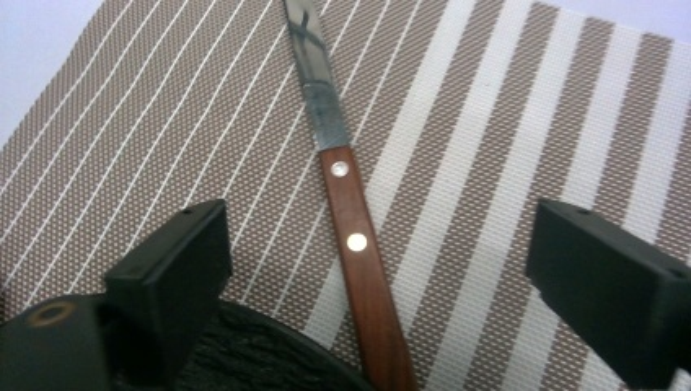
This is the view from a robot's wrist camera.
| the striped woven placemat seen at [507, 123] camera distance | 14 centimeters |
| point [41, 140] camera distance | 15 centimeters |
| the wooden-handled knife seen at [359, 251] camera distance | 12 centimeters |
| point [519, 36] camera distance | 15 centimeters |
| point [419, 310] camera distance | 12 centimeters |
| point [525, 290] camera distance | 12 centimeters |
